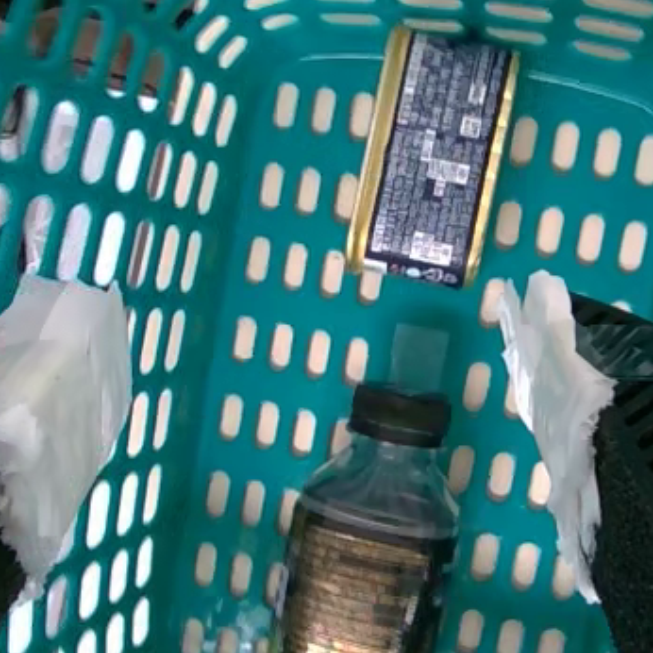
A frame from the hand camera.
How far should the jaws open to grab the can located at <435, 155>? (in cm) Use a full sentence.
The can located at <435, 155> has a width of 5.0 centimetres.

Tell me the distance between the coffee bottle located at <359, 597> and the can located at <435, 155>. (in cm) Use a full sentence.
The Euclidean distance from the coffee bottle located at <359, 597> to the can located at <435, 155> measures 16.4 centimetres.

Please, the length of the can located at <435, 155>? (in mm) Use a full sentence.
Judging from the image, the can located at <435, 155> is about 93 millimetres long.

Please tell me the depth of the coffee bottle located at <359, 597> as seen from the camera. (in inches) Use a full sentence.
In this image, the depth of the coffee bottle located at <359, 597> is roughly 10.3 inches.

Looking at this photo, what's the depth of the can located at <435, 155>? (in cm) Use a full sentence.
In this image, the depth of the can located at <435, 155> is roughly 27.9 centimetres.

